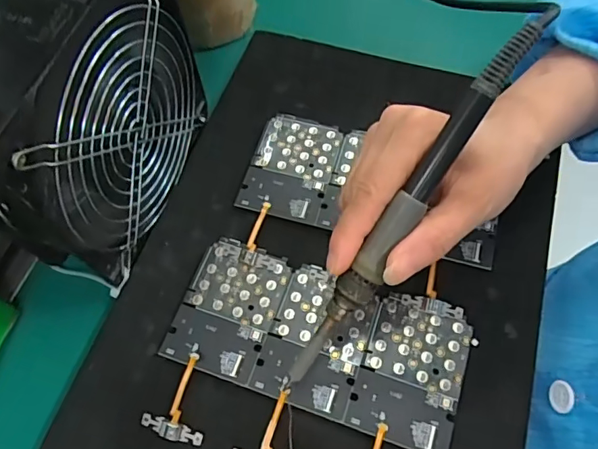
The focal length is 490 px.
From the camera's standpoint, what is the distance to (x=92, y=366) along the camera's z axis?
0.279 metres

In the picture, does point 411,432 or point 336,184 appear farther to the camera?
point 336,184

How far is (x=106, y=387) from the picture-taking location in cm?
27.5

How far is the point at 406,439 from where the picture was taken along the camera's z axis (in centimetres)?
25.7

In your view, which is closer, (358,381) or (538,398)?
(358,381)

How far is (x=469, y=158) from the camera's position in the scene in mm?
235

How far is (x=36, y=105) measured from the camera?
204 millimetres

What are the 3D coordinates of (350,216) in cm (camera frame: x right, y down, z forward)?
(2.5, -0.4, 23.3)

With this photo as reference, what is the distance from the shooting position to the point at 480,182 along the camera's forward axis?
0.759 ft

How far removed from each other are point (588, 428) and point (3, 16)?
0.375 m

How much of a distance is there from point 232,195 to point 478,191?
6.44 inches

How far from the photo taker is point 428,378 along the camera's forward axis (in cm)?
27.0

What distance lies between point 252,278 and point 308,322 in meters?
0.044

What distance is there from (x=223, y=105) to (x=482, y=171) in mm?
205

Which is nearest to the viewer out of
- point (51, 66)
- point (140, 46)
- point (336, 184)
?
point (51, 66)

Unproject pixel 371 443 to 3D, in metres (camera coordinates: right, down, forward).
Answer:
(0.039, 0.116, 0.258)

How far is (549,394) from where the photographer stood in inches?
12.70

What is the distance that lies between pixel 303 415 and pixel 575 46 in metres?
0.266

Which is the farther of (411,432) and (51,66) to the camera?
(411,432)

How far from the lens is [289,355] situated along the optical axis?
27.8cm

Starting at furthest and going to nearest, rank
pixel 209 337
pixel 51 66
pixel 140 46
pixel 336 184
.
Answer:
pixel 336 184, pixel 209 337, pixel 140 46, pixel 51 66

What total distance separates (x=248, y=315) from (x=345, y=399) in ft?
0.241

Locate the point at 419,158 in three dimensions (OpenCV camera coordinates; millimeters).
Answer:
(57, -31, 227)
